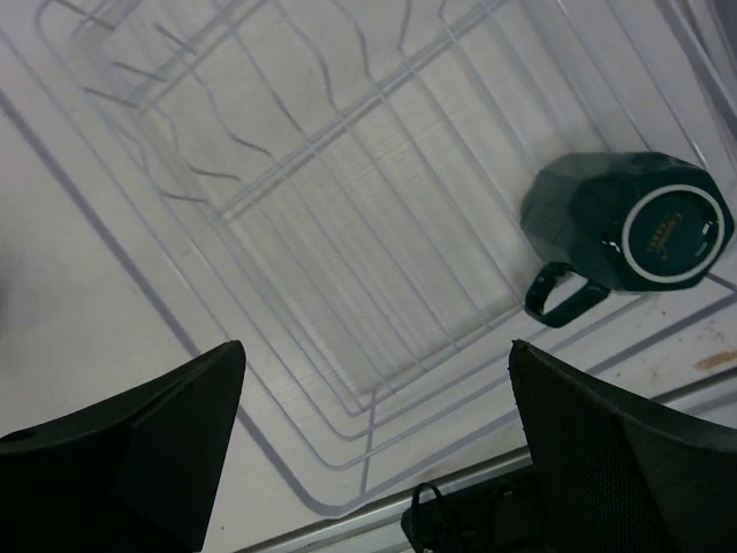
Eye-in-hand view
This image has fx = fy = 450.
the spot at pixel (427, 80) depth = 32.6 centimetres
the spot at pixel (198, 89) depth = 35.2 centimetres
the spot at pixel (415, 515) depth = 40.2 centimetres
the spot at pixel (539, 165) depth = 32.7 centimetres
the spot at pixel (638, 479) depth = 7.4 centimetres
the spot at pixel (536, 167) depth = 32.7 centimetres
